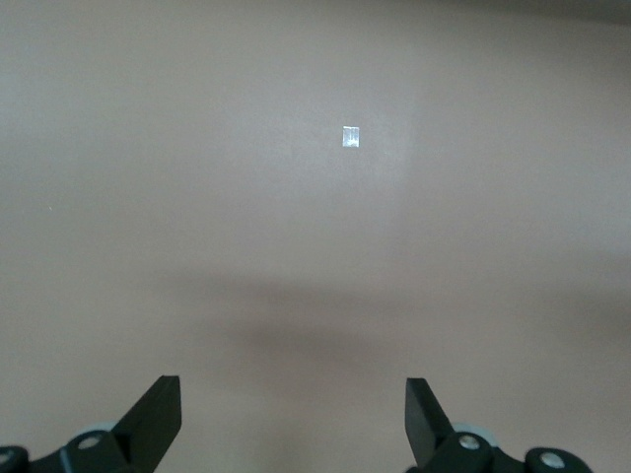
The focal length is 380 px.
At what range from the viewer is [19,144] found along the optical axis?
572 millimetres

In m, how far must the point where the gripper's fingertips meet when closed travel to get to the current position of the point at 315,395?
0.503

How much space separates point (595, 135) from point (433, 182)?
25.4cm

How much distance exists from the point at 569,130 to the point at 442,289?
30.6 centimetres

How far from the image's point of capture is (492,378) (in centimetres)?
62.5

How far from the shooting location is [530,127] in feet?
1.870

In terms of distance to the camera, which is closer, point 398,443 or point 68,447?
point 68,447

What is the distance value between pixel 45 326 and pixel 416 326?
0.598 meters

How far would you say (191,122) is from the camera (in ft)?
1.864

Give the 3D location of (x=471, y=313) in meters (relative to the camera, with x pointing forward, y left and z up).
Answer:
(0.610, -0.245, -0.117)

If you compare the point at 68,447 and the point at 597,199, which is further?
the point at 597,199

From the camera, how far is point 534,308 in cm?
60.9

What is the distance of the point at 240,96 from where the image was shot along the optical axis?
56.3 centimetres

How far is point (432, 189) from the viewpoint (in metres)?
0.583

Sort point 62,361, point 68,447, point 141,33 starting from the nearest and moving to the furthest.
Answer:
1. point 68,447
2. point 141,33
3. point 62,361

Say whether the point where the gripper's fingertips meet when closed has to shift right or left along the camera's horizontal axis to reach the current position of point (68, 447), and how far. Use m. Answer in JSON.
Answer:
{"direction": "left", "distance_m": 0.056}

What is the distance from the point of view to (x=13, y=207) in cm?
58.5

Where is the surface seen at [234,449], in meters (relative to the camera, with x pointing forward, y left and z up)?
(0.642, 0.143, -0.354)

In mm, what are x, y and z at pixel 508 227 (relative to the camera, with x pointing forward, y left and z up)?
(591, -295, 21)

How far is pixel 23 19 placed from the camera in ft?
1.796

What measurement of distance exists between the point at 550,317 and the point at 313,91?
1.698 ft

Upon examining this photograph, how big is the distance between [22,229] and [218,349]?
358 mm

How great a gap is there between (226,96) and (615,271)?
664mm

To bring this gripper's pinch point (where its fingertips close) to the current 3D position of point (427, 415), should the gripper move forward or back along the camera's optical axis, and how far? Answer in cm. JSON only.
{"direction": "back", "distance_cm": 4.4}

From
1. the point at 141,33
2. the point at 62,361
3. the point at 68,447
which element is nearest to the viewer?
the point at 68,447

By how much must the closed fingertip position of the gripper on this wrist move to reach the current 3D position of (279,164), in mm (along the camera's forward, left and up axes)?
(413, 49, 178)
